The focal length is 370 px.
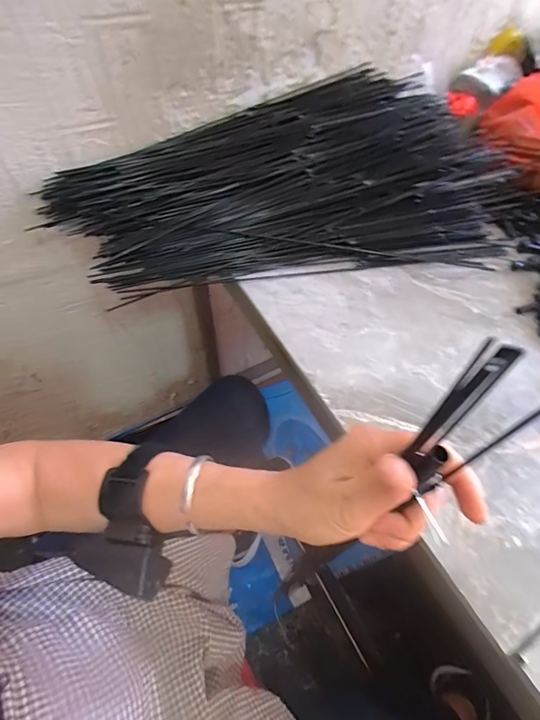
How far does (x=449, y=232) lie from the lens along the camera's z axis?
529 mm

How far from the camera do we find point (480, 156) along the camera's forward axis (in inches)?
21.38

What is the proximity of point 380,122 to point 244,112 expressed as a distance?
0.20 metres

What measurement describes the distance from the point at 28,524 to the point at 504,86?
0.92 m

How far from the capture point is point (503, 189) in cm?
54.8

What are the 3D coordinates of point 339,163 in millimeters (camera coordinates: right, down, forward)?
(95, -269, 513)

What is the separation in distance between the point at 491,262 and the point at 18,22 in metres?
0.61

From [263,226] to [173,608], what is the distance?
467mm

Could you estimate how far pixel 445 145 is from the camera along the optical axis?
531 mm

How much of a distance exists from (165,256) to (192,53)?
26.3 centimetres

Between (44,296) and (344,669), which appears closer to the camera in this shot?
(44,296)

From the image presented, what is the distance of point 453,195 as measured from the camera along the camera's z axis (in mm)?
533

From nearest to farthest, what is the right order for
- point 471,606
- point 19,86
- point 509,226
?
point 471,606
point 19,86
point 509,226

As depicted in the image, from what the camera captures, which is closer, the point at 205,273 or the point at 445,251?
the point at 205,273

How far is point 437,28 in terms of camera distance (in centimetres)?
61.4

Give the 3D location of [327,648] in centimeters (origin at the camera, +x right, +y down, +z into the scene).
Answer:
(13.5, 67.5, 87.6)

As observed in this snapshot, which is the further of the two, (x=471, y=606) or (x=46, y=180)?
(x=46, y=180)

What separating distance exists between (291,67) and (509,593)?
68.5 cm

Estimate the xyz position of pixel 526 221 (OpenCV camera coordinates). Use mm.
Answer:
(374, -201, 546)

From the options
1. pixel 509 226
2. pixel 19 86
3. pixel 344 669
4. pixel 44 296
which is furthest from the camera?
pixel 344 669

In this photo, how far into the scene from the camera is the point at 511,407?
15.21 inches

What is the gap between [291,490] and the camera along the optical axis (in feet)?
0.77

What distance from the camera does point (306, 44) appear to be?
0.55 metres
